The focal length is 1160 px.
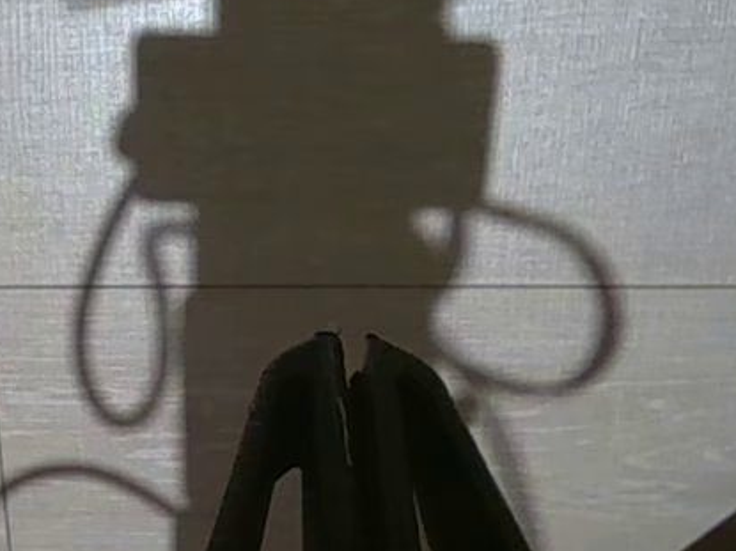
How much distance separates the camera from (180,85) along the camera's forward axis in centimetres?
42.1

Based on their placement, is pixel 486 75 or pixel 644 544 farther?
pixel 644 544

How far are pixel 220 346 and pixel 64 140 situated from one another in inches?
3.82

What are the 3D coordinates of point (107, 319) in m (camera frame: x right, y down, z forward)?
(-0.101, 0.017, 0.443)

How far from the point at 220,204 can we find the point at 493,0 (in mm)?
119

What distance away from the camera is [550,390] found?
46.6 cm

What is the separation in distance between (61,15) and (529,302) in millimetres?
202

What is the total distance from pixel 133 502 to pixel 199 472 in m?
0.031

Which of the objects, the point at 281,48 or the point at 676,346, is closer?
the point at 281,48

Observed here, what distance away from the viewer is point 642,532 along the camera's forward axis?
48.8cm

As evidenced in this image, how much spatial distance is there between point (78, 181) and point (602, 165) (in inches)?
7.56

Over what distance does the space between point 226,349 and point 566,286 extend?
133mm

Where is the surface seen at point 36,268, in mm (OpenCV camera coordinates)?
(-127, -3, 434)

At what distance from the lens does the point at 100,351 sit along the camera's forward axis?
445 mm

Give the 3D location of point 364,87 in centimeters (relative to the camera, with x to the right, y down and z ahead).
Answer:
(-0.3, -6.6, 42.7)

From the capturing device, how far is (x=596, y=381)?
46.7 cm

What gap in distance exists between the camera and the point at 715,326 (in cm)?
46.4

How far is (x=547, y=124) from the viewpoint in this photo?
43.7 cm

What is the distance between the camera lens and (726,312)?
46.3 cm

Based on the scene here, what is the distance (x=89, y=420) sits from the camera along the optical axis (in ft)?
1.487
